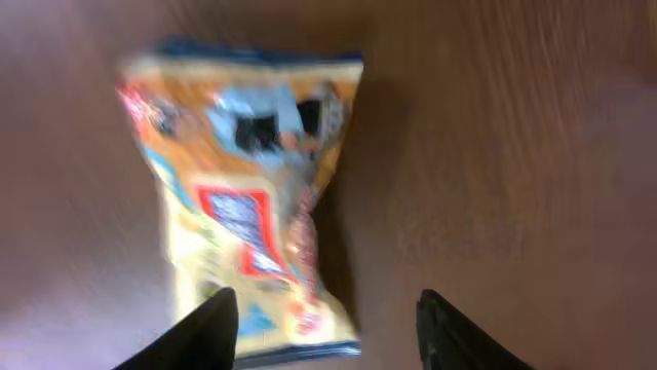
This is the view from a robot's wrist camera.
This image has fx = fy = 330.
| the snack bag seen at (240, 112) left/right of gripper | Left |
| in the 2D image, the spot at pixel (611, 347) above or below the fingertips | Below |
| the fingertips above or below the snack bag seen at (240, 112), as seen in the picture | Below |
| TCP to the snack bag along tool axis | 9.0 cm |
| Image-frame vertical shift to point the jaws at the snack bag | Up |
